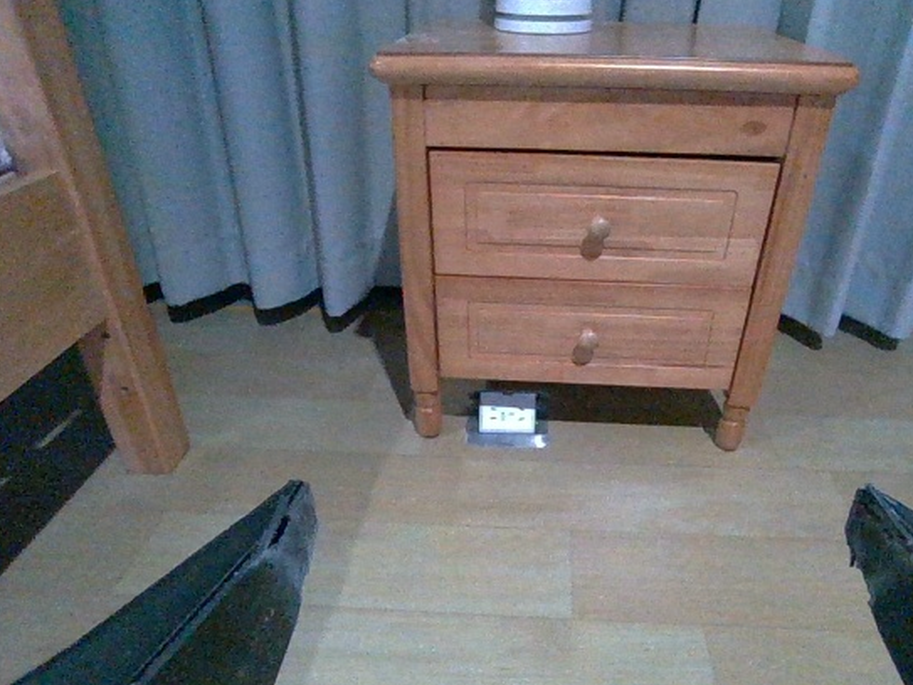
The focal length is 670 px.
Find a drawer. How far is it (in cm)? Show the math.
Position in the image: (532, 216)
Edge pixels: (432, 210), (766, 225)
Size in pixels = √((766 - 432)² + (225 - 210)²) = 334 px
Actual size ≈ 36.2 cm
Depth = focal length · actual size / size in pixels = 670 · 36.2 / 334 = 72.6 cm
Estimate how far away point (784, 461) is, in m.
0.917
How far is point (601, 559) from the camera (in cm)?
76.6
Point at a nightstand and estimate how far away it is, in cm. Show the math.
Position in the image: (604, 187)
Edge pixels: (400, 223), (797, 241)
Size in pixels = √((797 - 400)² + (241 - 223)²) = 397 px
Actual size ≈ 43.3 cm
Depth = focal length · actual size / size in pixels = 670 · 43.3 / 397 = 73.1 cm
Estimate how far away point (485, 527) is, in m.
0.804
